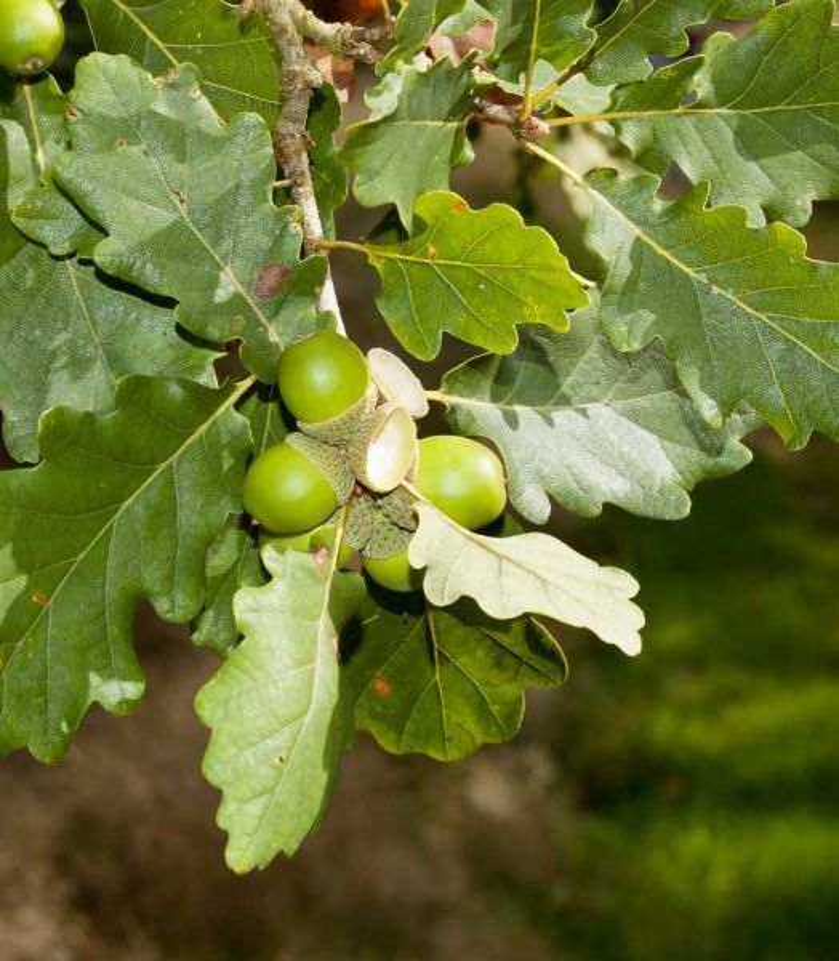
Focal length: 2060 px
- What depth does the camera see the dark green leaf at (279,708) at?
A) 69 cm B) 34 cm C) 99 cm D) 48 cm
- B) 34 cm
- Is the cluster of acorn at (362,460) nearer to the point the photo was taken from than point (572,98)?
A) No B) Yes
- B) Yes
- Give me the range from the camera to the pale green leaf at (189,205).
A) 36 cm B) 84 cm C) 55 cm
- A) 36 cm
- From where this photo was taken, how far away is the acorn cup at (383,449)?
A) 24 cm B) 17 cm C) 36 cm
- C) 36 cm
